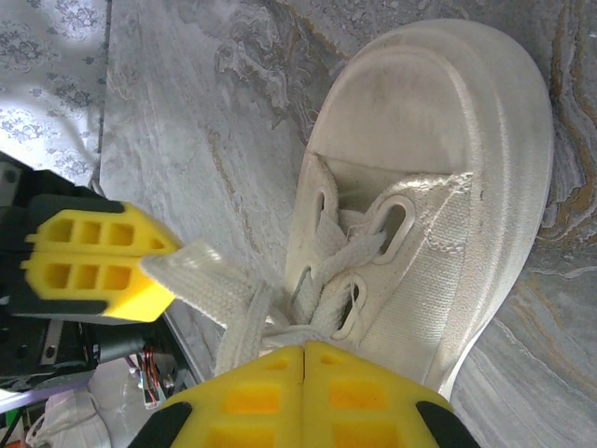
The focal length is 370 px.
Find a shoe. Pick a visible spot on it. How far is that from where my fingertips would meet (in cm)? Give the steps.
Where the fingertips would meet: at (303, 362), depth: about 9.3 cm
Shoe: at (425, 173), depth: about 11.1 cm
Ahead = object depth - fingertip depth = 11.1 - 9.3 = 1.8 cm
Right of the fingertips: about 3.7 cm
Down from the fingertips: about -5.1 cm
Distance = sqrt(ahead^2 + right^2 + down^2) = sqrt(1.8^2 + 3.7^2 + (-5.1)^2) = 6.6 cm
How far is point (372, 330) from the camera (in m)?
0.120
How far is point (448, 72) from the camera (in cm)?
10.2
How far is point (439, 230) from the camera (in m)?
0.111
